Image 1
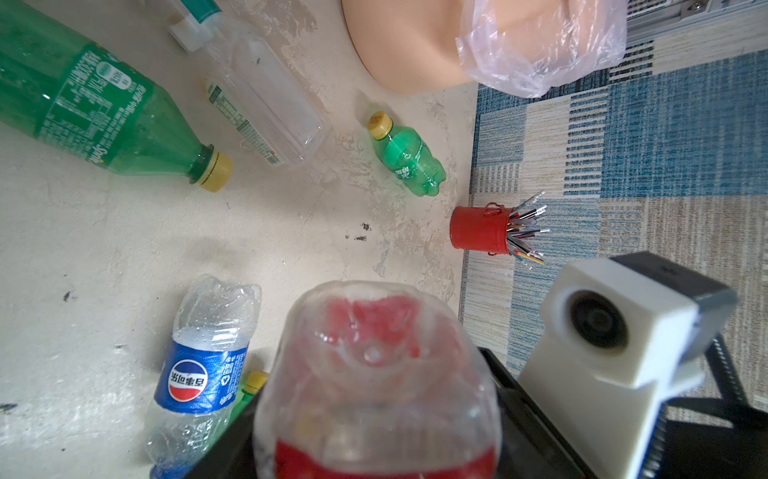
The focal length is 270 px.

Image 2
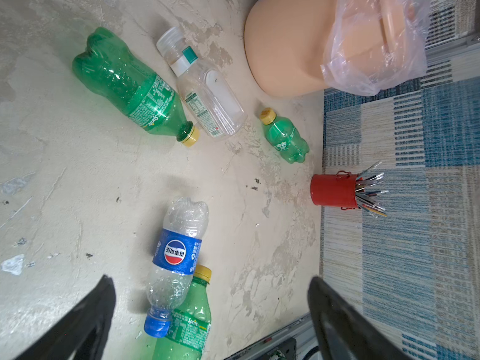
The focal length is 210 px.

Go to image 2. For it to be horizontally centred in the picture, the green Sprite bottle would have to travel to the right.
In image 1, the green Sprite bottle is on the left.
